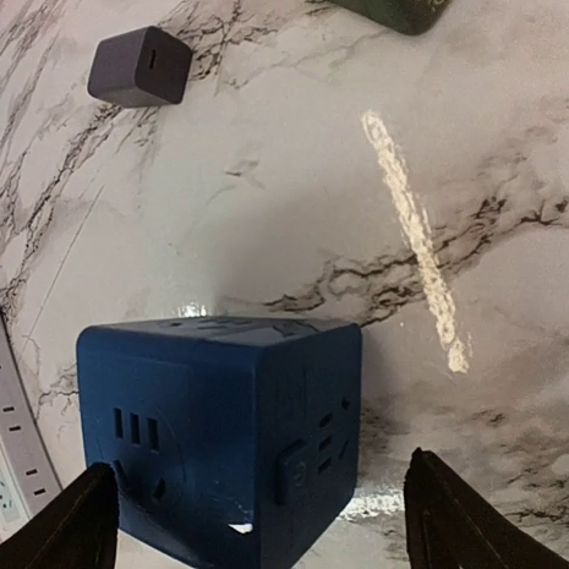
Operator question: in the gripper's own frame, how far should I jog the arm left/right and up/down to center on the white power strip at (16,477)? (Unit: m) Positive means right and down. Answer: [-0.140, 0.110]
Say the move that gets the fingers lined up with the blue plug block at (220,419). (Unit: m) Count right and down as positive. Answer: [-0.008, -0.025]
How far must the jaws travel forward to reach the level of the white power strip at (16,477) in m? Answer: 0.068
